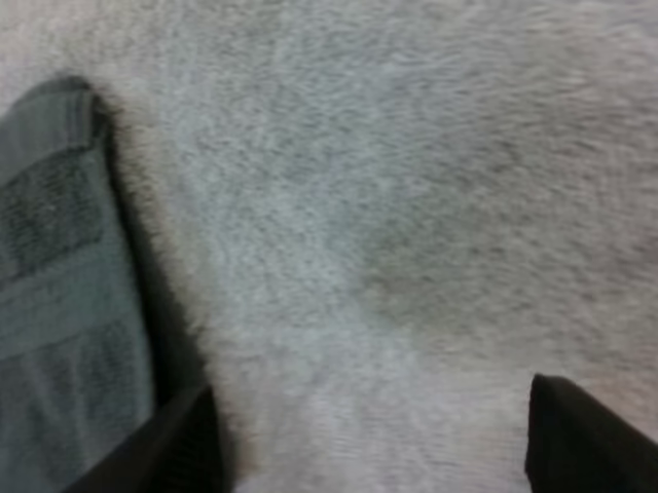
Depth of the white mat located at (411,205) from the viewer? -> The distance from the camera to the white mat located at (411,205) comes out to 14.6 cm.
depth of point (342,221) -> Relative to the camera, point (342,221) sits at a depth of 15.7 cm.
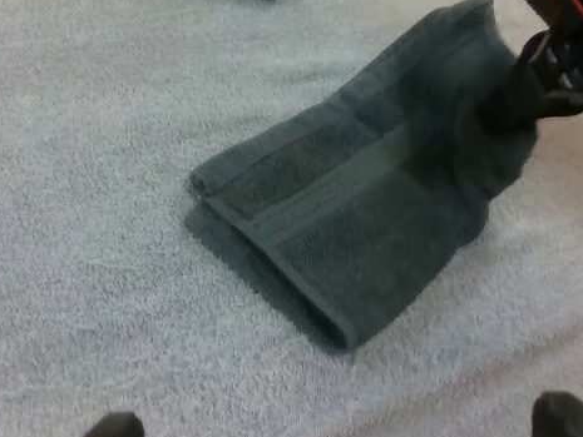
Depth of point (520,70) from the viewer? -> The distance from the camera to point (520,70) comes out to 41.4 cm.
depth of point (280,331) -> Relative to the camera, point (280,331) sits at a depth of 33.7 cm.
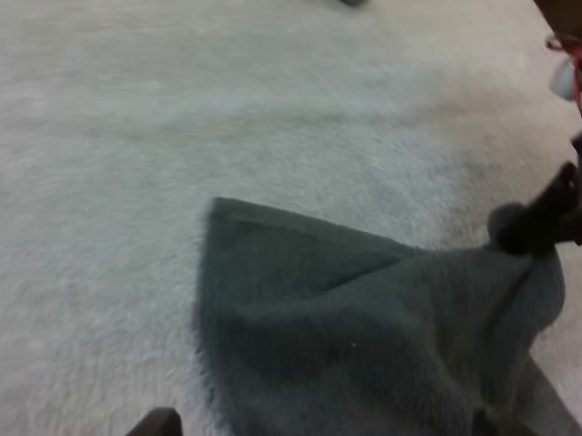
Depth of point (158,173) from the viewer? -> The distance from the camera to point (158,173) comes out to 36.0 cm.
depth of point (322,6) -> Relative to the camera, point (322,6) sits at a depth of 48.5 cm.
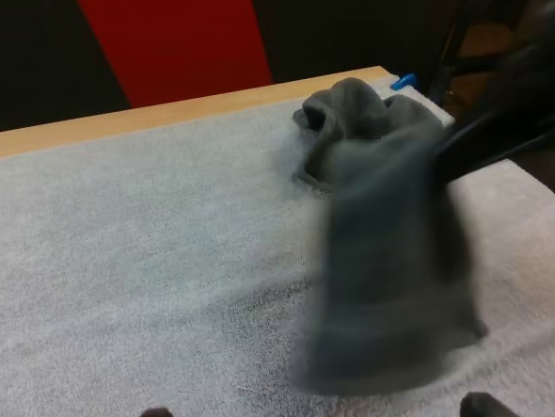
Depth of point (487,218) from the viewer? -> The distance from the camera to point (487,218) comes out to 53.4 cm.
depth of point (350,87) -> Relative to the camera, point (350,87) sits at a depth of 57.4 cm.
